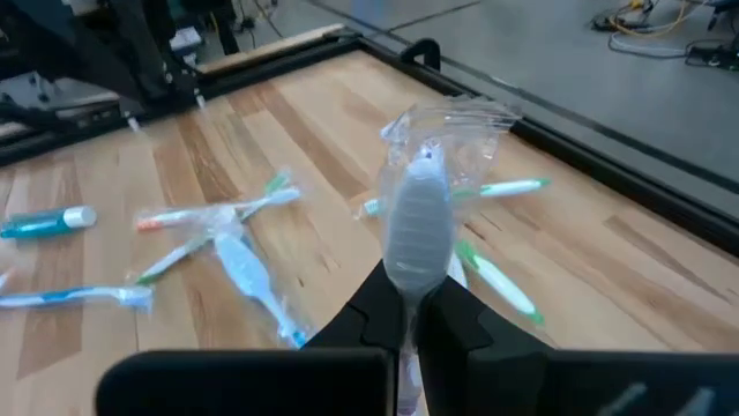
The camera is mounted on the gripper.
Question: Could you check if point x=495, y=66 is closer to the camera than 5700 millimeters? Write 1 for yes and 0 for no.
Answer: 1

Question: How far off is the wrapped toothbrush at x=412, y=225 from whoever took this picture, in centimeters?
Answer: 7.6

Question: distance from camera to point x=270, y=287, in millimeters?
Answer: 331

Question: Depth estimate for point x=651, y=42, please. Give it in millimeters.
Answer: 2518

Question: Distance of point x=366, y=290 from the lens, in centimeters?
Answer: 8.2

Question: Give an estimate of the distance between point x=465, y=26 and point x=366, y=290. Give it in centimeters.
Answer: 351.2

